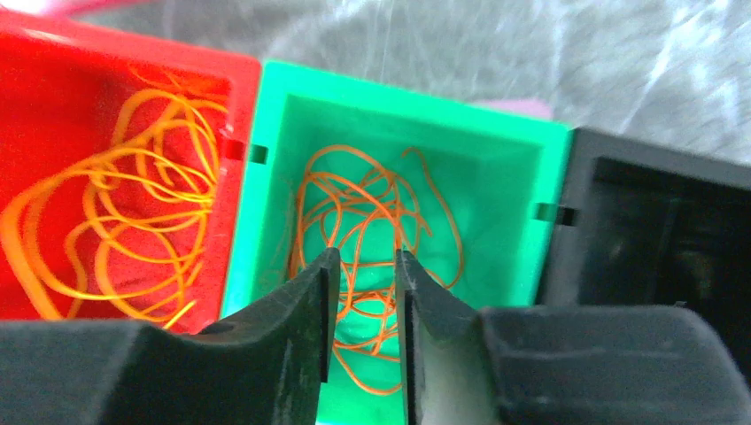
distance, fingertips to the black bin at (x=656, y=222): 189 mm
the red bin at (x=54, y=53) L/R of the jaws: left
fingertip-to-green bin at (x=506, y=142) distance: 73 mm
